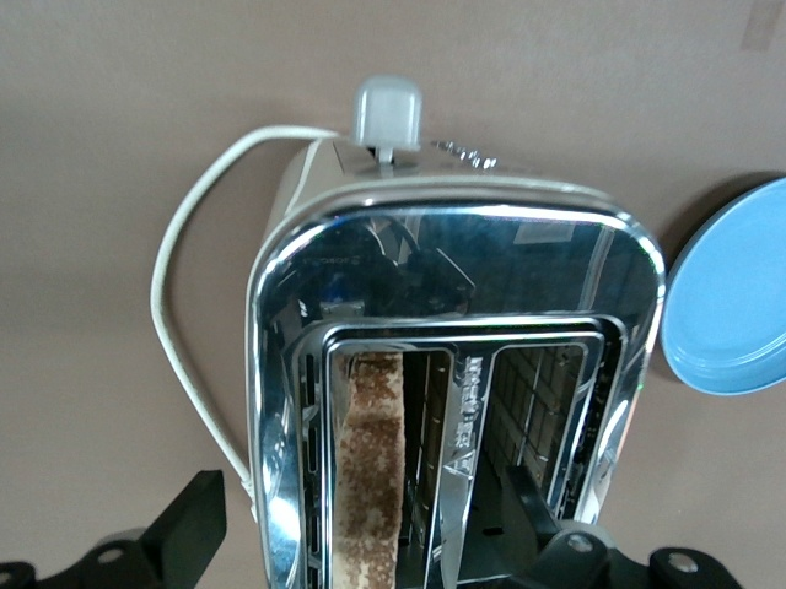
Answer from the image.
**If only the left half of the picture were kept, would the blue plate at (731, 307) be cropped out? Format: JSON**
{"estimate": "yes"}

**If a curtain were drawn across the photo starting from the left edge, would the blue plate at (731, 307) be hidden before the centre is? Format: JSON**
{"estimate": "no"}

